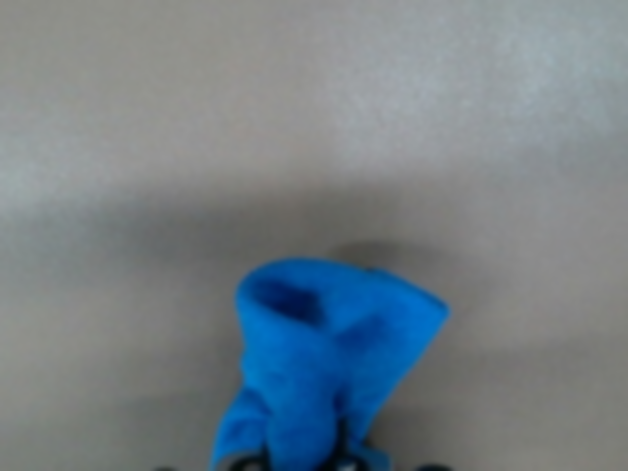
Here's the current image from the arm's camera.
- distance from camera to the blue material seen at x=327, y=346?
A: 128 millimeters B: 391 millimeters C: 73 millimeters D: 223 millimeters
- A: 128 millimeters
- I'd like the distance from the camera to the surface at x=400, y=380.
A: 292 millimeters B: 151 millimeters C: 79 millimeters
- B: 151 millimeters
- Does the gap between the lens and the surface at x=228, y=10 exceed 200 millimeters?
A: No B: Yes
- A: No
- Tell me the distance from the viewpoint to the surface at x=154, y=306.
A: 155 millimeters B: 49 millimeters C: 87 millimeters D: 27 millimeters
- A: 155 millimeters
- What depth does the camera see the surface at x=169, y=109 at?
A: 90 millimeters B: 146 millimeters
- B: 146 millimeters
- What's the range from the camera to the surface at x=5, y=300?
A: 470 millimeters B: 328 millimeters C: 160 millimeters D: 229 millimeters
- C: 160 millimeters
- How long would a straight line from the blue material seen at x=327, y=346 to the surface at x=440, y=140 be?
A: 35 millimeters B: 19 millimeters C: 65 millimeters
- C: 65 millimeters
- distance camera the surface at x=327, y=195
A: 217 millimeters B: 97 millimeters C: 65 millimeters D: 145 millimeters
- D: 145 millimeters
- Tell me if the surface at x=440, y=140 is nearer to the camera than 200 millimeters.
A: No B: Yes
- B: Yes
